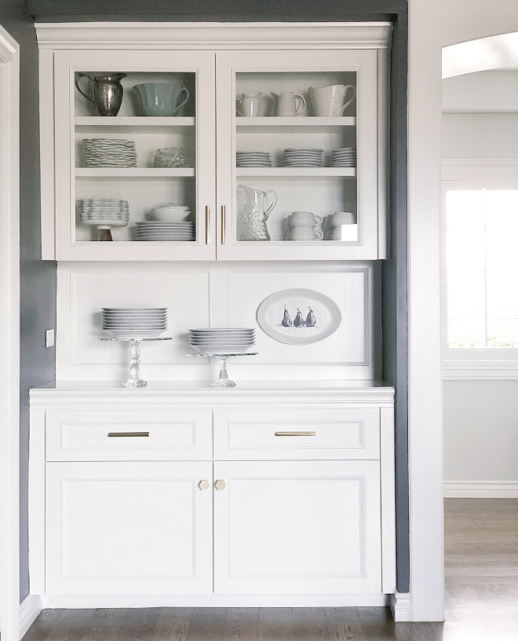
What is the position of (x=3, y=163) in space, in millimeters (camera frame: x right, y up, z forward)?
(-926, 567, 2354)

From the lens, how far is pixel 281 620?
8.36ft

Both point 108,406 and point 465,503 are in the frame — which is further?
point 465,503

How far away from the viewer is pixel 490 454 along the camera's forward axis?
166 inches

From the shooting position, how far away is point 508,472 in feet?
13.8

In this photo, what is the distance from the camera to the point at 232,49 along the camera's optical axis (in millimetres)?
2688

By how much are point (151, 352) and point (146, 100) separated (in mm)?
1107

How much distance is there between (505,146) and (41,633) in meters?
3.74

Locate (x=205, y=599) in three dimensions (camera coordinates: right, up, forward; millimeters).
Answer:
(-219, -1136, 2645)

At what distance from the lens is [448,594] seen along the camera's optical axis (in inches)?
110

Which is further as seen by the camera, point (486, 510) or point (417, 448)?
point (486, 510)

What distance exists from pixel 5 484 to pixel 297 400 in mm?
1147

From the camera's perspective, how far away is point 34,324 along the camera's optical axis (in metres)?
2.66

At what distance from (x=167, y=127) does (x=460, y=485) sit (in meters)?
2.93

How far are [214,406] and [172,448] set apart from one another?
24 centimetres

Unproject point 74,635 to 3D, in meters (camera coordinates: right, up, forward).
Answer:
(-0.69, -1.18, 2.43)

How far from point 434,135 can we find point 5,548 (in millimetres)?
2266

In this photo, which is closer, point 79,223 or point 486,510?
point 79,223

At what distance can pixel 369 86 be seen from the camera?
2689 mm

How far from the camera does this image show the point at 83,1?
2.54 meters

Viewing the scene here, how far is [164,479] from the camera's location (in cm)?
259
